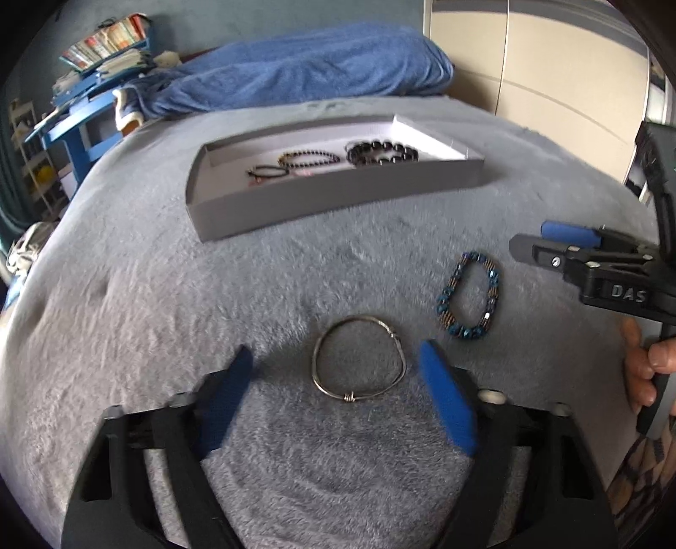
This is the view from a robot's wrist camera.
- the shallow grey cardboard tray at [338, 202] camera distance (centimeters): 20.7
- true distance the shallow grey cardboard tray at [338, 202] to the blue blanket at [304, 71] (centimeters): 89.4
- farther target (the grey plush bedspread at [127, 304], the blue blanket at [304, 71]): blue blanket
- the surface at [453, 384] depth (centimeters): 8.1
- the surface at [453, 384] → the grey plush bedspread at [127, 304] length (centimeters): 20.8
- the surface at [238, 446] depth estimate (centimeters): 9.0
